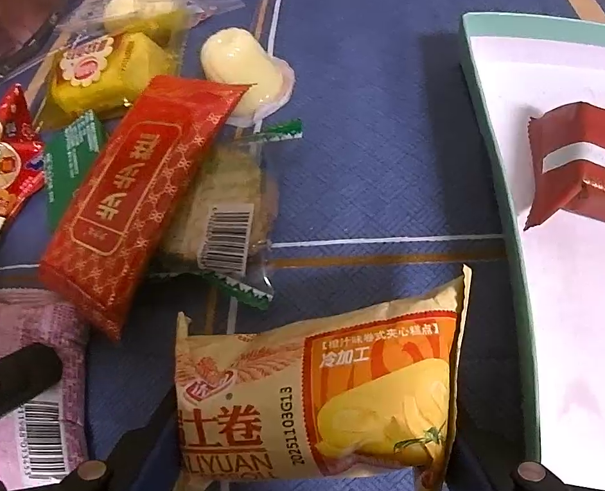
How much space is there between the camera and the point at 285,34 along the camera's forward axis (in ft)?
0.68

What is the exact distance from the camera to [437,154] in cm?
15.4

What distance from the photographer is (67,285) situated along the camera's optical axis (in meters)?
0.13

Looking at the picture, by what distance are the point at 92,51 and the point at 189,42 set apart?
0.07 metres

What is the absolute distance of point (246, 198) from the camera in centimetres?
14.4

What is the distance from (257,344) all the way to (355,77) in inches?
5.50

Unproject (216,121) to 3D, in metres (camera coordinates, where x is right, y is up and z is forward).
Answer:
(-0.034, 0.050, 0.150)

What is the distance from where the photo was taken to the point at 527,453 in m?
0.09

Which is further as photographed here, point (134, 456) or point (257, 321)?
point (257, 321)

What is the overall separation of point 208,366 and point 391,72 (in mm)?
157

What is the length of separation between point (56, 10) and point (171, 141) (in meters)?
0.38

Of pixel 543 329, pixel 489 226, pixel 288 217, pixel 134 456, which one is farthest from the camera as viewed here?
pixel 288 217

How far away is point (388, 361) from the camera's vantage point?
8.6cm

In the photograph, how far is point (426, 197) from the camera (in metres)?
0.15

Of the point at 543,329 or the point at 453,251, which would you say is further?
the point at 453,251

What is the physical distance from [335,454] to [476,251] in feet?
0.30

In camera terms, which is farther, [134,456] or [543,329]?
[543,329]

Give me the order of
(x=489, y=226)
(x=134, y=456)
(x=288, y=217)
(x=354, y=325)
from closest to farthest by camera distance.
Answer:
1. (x=134, y=456)
2. (x=354, y=325)
3. (x=489, y=226)
4. (x=288, y=217)

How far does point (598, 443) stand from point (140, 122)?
0.22 metres

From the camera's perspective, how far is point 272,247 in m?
0.16

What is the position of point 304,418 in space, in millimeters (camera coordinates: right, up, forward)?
(0, -40, 85)

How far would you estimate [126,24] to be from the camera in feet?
0.63

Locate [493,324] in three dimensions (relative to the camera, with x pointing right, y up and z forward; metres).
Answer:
(0.067, -0.026, 0.124)
